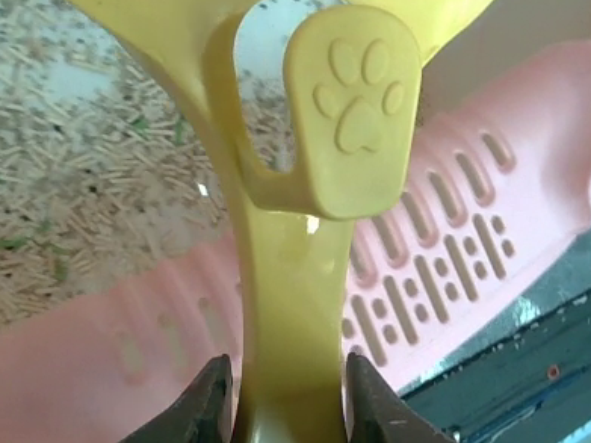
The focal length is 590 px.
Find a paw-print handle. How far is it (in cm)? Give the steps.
Location: (352, 64)
Edges: (353, 6), (353, 218)
Span in the image = 218 - 6 = 212 px
Physical span ≈ 3.1 cm
Depth = focal length * physical span / span in the image = 590 * 3.1 / 212 = 8.6 cm
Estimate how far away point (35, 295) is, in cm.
22.5
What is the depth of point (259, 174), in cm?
9.9
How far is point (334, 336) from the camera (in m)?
0.118
